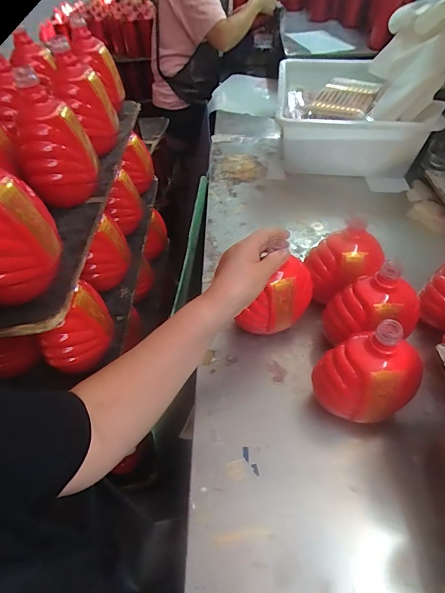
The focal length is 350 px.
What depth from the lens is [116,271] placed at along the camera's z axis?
604mm

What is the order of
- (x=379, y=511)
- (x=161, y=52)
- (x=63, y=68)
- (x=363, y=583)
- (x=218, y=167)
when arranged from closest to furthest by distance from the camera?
(x=363, y=583) < (x=379, y=511) < (x=63, y=68) < (x=218, y=167) < (x=161, y=52)

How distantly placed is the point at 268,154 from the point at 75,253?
74.9cm

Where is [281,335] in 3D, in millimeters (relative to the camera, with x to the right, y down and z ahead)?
(102, 66, 604)

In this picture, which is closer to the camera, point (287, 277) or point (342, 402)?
point (342, 402)

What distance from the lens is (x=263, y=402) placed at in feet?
1.67

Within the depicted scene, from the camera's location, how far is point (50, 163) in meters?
0.43

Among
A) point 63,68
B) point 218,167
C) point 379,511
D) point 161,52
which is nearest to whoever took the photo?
point 379,511

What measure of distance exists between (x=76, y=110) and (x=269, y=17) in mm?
1182

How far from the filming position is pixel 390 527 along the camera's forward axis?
0.40 meters

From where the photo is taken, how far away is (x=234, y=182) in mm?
917

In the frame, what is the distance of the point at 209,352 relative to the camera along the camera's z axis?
0.56 metres

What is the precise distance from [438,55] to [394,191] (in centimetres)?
32.7

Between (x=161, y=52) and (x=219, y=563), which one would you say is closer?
(x=219, y=563)

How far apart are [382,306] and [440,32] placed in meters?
0.78

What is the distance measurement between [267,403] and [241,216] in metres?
0.47

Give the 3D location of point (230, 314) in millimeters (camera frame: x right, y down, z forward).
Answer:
(10, 22, 437)

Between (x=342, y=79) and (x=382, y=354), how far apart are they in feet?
3.31

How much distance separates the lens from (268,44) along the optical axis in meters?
1.40

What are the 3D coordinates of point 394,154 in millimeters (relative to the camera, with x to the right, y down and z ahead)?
(420, -349, 863)

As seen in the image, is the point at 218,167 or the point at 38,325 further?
the point at 218,167

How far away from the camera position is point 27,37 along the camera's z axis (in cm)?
48.0

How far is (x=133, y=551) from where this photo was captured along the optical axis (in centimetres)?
42.2
